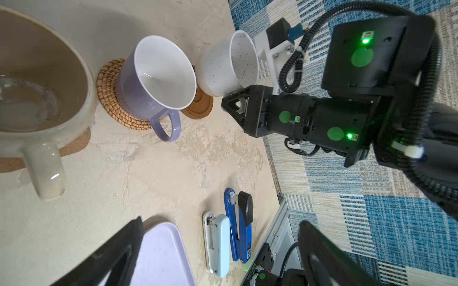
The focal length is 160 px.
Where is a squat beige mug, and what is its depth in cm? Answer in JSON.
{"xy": [48, 99], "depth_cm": 17.9}
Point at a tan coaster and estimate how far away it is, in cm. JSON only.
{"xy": [107, 78], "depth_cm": 22.9}
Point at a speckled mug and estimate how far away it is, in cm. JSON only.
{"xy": [226, 66], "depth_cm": 25.4}
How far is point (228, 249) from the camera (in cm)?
30.6
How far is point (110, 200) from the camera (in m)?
0.215
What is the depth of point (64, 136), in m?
0.129
